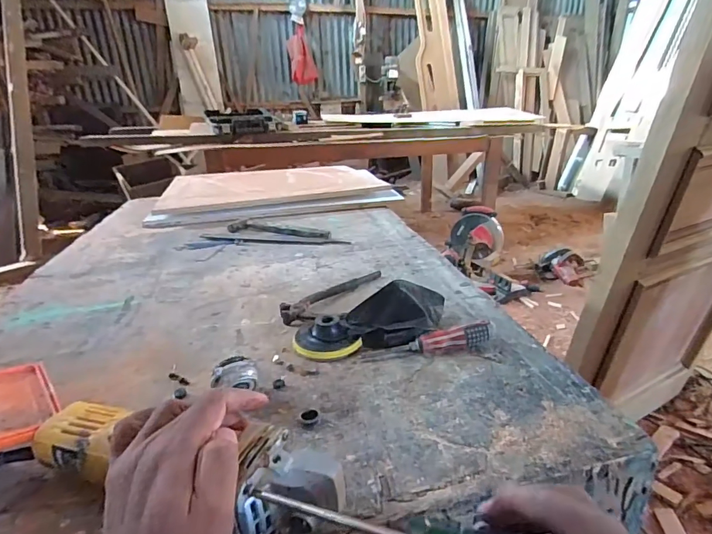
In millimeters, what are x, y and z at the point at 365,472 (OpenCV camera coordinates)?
(9, 178, 377)

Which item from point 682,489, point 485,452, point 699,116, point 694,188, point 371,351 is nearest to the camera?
point 485,452

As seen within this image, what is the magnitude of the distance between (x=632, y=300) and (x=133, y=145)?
2453 millimetres

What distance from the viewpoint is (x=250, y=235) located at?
1.061 m

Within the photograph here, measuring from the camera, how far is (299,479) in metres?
0.309

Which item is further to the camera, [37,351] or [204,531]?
[37,351]

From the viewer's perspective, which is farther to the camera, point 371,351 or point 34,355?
point 34,355

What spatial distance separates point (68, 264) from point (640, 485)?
106.9cm

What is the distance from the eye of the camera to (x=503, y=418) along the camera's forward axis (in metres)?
0.427

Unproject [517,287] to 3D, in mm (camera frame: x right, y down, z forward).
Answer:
(936, 117, 2443)

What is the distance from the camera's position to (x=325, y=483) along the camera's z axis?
1.015ft

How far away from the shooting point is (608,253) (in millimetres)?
858

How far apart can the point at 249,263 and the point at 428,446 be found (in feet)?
1.944

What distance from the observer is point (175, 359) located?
0.573 m

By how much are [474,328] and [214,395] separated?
1.091 feet

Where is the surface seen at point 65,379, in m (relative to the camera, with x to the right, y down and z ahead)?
(-0.350, 0.137, 0.556)

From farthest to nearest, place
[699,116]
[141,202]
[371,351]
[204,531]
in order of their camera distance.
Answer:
[141,202], [699,116], [371,351], [204,531]

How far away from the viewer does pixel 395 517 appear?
1.110 ft

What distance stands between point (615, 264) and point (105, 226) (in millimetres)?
1260

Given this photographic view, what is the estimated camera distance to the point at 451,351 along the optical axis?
547mm

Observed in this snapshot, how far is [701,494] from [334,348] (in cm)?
121.5

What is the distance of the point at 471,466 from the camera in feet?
1.230

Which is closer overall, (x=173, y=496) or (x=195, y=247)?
(x=173, y=496)
